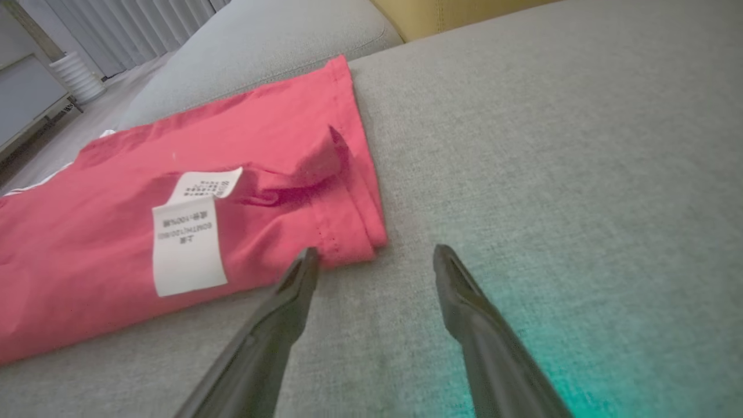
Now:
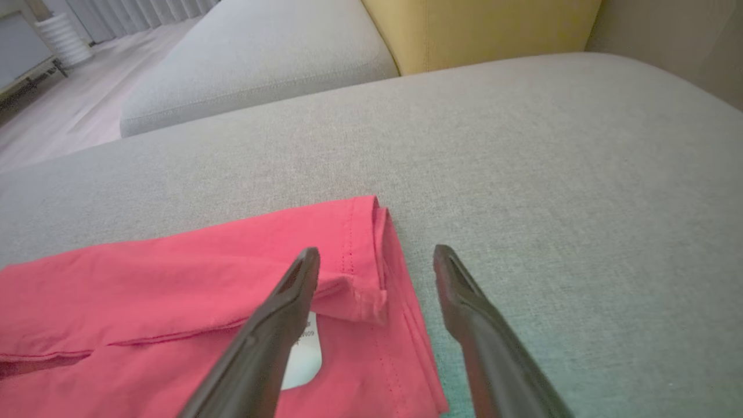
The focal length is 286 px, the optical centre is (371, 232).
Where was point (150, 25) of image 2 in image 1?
[156, 54]
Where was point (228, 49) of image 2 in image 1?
[221, 48]
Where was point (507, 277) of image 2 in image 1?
[664, 275]
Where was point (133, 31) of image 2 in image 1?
[141, 62]
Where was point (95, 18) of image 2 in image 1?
[104, 53]
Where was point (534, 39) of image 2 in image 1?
out of view
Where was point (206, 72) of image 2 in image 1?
[198, 75]
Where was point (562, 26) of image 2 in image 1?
out of view
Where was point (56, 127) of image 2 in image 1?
[73, 160]
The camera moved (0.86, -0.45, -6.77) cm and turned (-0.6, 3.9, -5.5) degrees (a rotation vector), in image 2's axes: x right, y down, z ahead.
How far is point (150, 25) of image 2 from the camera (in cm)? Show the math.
Same point in image 1: (156, 54)
Lens distortion: too large to triangulate
Estimated depth ≈ 289.9 cm
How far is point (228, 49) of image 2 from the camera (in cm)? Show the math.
Same point in image 1: (221, 48)
Lens distortion: small
Without the rotation = (221, 48) rotated by (0.6, -3.9, 5.5) degrees = (214, 22)
Disparity in y = 22 - 49 = -27 px
Pixels from centre = 22 - 232 = -210 px
Depth = (focal length × move down - pixels from centre × move ahead) / disparity = (286 × (-0.45) - (-210) × (-6.77)) / (-27) = (-128.7 - 1421.7) / (-27) = -1550.4 / (-27) = 57.4 cm
